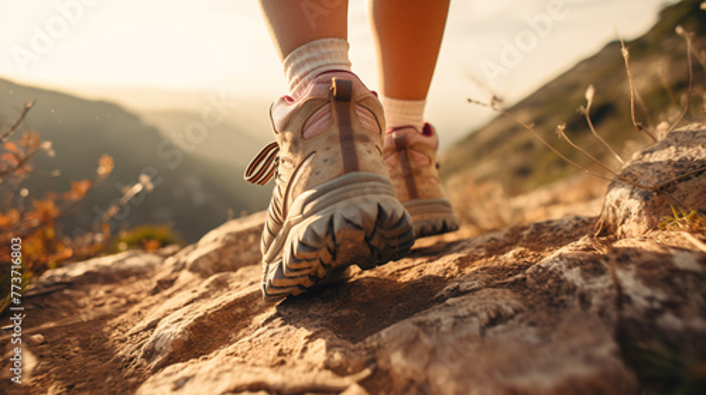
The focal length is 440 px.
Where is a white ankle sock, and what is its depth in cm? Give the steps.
Position in the image: (314, 62)
Edges: (287, 79), (348, 43)
Size in the image = √((348 − 287)² + (79 − 43)²) = 71 px
True size ≈ 6.0 cm
Distance from the camera = focal length × true size ÷ size in the image = 440 × 6.0 ÷ 71 = 37.2 cm
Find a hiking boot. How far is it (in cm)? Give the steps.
Position in the image: (328, 188)
Edges: (319, 281), (336, 72)
Size in the image = √((336 − 319)² + (281 − 72)²) = 210 px
True size ≈ 16.5 cm
Distance from the camera = focal length × true size ÷ size in the image = 440 × 16.5 ÷ 210 = 34.6 cm
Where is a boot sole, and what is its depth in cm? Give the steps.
Position in the image: (336, 234)
Edges: (263, 277), (396, 199)
Size in the image = √((396 − 263)² + (277 − 199)²) = 154 px
True size ≈ 11.4 cm
Distance from the camera = focal length × true size ÷ size in the image = 440 × 11.4 ÷ 154 = 32.6 cm
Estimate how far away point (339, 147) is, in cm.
35.0
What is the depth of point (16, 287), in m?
0.528
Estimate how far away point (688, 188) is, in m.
0.310
